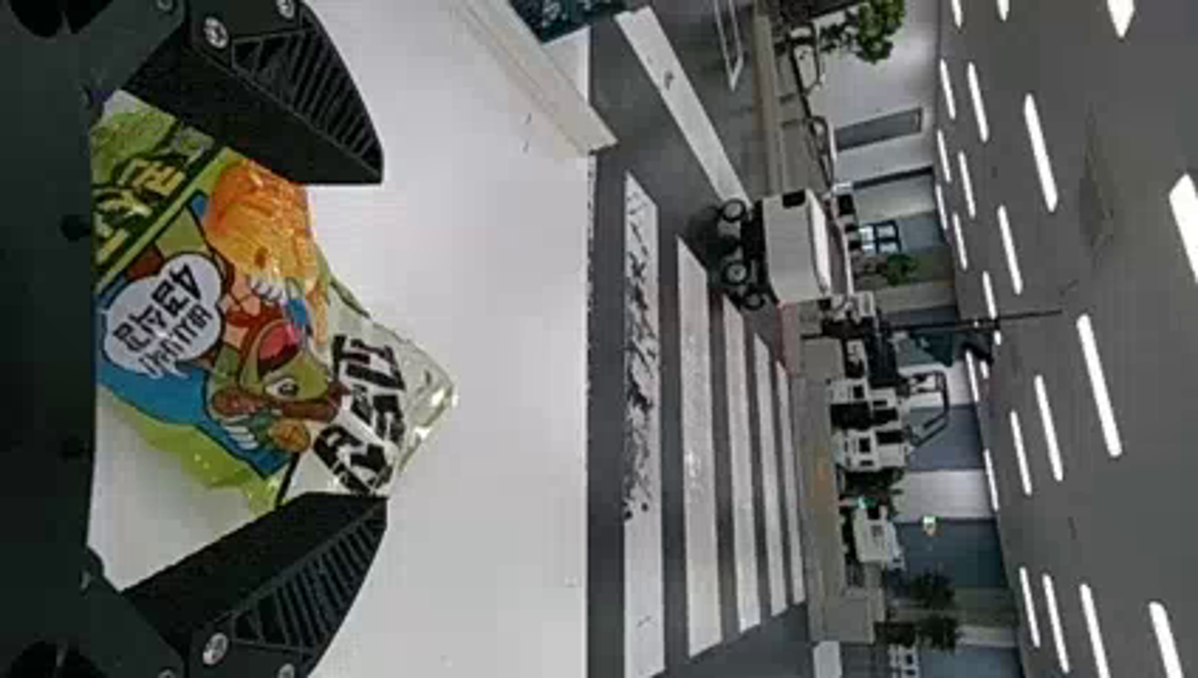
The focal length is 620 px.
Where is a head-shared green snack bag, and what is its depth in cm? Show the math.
Position in the image: (264, 382)
Endpoints: (118, 397), (315, 244)
Apparent size = √((315 - 118)² + (397 - 244)²) = 249 px
Physical size ≈ 10.7 cm
Depth = focal length × physical size / apparent size = 620 × 10.7 / 249 = 26.6 cm
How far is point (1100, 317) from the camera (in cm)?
509.9
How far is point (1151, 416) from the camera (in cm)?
439.7
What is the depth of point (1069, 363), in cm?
610.2
